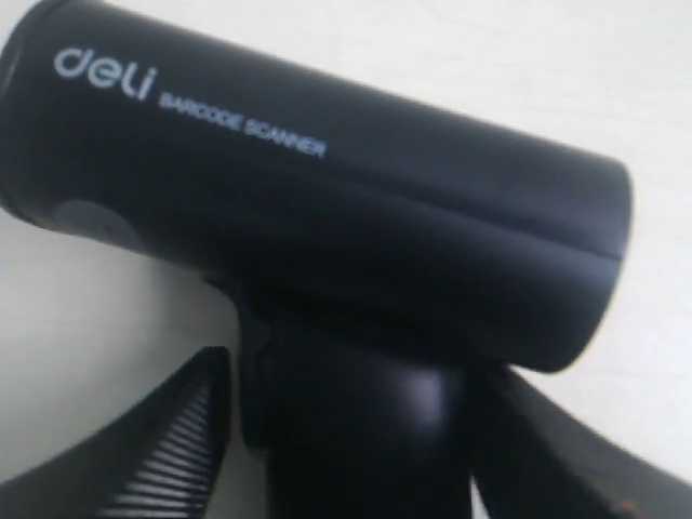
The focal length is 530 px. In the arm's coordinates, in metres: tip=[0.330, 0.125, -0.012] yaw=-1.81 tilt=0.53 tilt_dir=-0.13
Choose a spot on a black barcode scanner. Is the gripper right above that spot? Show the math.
Black barcode scanner: at (325, 207)
Going straight down, the gripper lands at: (342, 379)
Offset right in the picture ≈ -0.001 m
Offset up in the picture ≈ 0.030 m
Picture right, in the arm's axes = (cos(yaw), sin(yaw)) = (cos(-1.81), sin(-1.81)) = (-0.237, -0.972)
Picture up, in the arm's axes = (-sin(yaw), cos(yaw)) = (0.972, -0.237)
Move = offset right · picture right + offset up · picture up = -0.001 · (-0.237, -0.972) + 0.030 · (0.972, -0.237) = (0.029, -0.006) m
New position = tip + move = (0.330, 0.125) + (0.029, -0.006) = (0.359, 0.119) m
Length of the move = √(0.029² + (-0.006)²) = 0.030 m
Lined up (within 0.02 m)? 0.030 ≥ 0.02, so no
